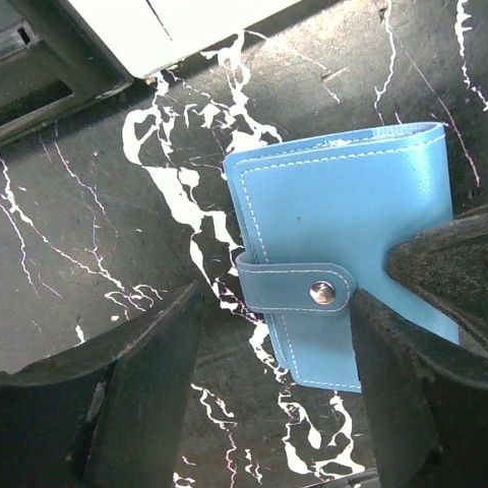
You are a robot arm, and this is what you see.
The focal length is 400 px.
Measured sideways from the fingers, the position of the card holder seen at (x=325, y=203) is 17 mm to the right.
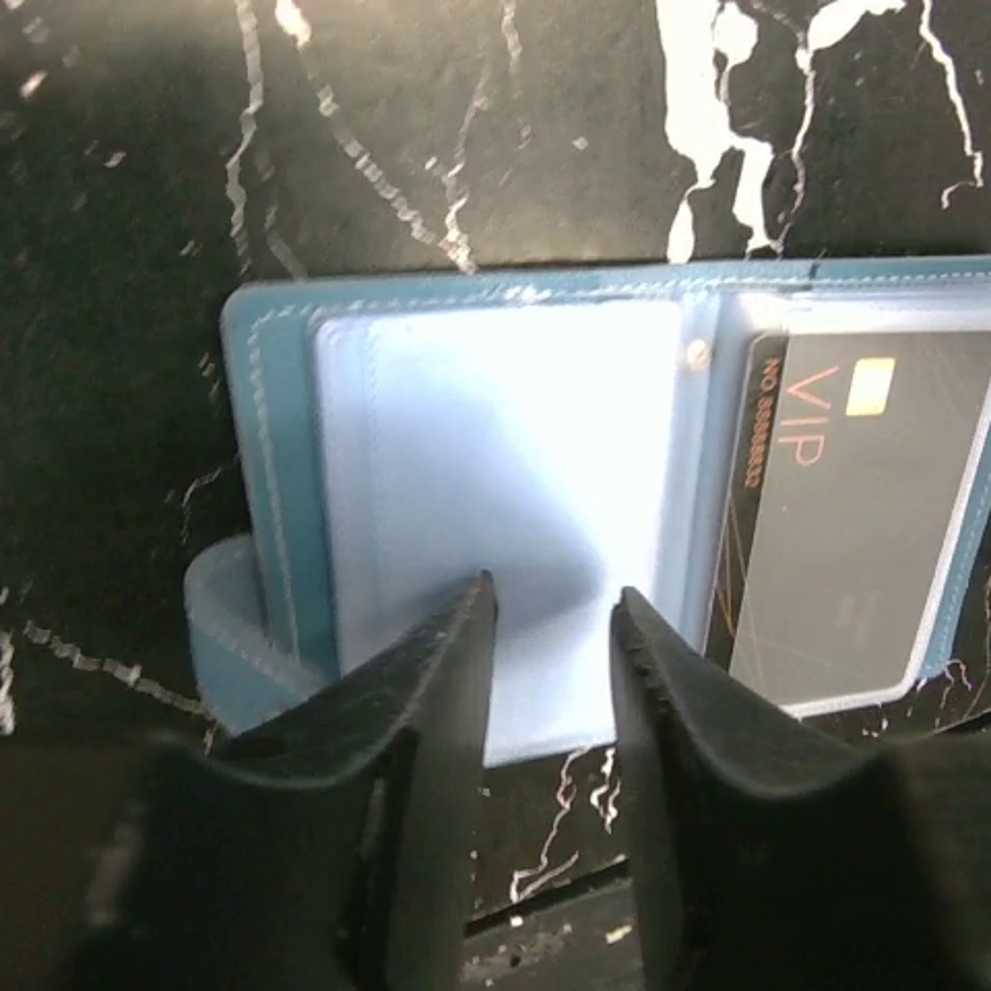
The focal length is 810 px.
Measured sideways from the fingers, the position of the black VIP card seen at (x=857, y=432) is 60 mm to the right.
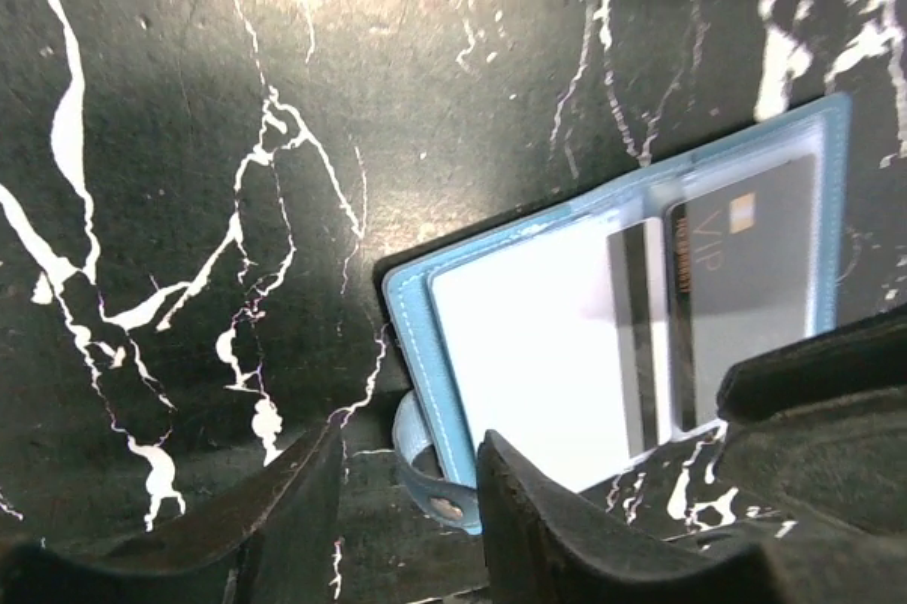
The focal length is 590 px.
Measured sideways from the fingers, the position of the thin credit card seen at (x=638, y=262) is 68 mm to the right.
